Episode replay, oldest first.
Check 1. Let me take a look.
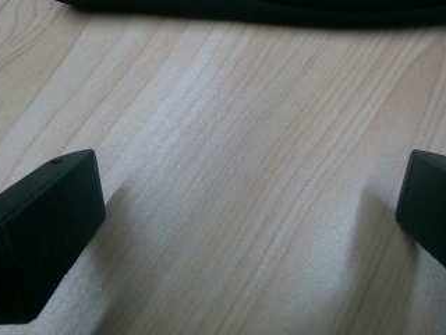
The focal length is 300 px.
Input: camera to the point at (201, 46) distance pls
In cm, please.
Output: approximately 12.3 centimeters
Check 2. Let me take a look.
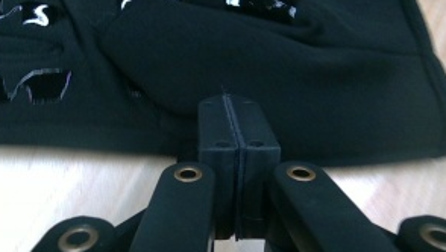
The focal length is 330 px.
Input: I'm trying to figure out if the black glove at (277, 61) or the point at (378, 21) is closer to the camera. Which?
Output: the black glove at (277, 61)
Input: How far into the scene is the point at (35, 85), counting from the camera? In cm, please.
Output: approximately 10.3 centimeters
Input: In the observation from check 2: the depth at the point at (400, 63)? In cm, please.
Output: approximately 12.0 centimeters
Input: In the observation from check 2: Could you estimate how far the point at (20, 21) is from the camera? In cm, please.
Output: approximately 11.0 centimeters
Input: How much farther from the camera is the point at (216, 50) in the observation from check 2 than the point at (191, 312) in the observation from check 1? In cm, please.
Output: 2.3 centimeters
